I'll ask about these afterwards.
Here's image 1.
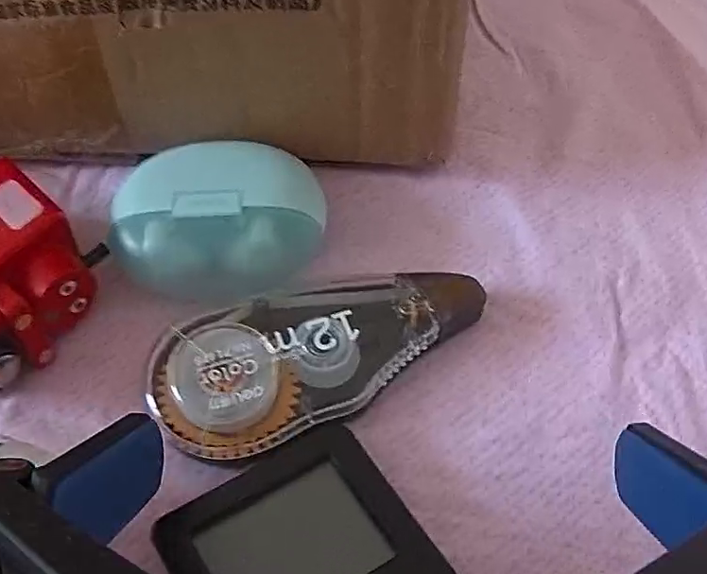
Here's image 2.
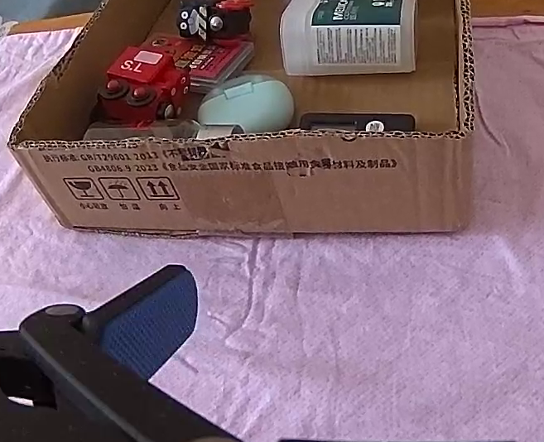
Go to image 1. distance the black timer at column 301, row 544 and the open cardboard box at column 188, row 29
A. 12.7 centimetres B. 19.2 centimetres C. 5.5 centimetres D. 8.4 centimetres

A. 12.7 centimetres

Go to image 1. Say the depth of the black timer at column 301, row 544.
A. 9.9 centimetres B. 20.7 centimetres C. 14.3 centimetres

C. 14.3 centimetres

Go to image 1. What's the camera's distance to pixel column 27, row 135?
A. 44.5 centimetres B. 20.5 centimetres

B. 20.5 centimetres

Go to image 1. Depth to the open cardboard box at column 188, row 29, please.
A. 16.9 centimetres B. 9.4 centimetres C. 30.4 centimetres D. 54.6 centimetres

A. 16.9 centimetres

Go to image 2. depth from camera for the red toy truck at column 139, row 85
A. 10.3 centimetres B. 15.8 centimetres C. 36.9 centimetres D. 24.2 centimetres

C. 36.9 centimetres

